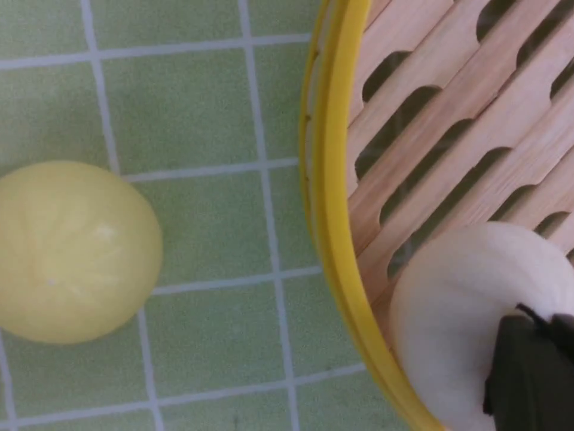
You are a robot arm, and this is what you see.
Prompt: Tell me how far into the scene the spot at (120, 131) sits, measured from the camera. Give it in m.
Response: Approximately 0.179 m

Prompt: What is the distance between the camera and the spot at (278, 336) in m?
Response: Approximately 0.193 m

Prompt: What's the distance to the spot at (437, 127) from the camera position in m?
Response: Approximately 0.152 m

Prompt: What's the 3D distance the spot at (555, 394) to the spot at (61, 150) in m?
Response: Approximately 0.157 m

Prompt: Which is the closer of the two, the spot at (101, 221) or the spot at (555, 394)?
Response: The spot at (555, 394)

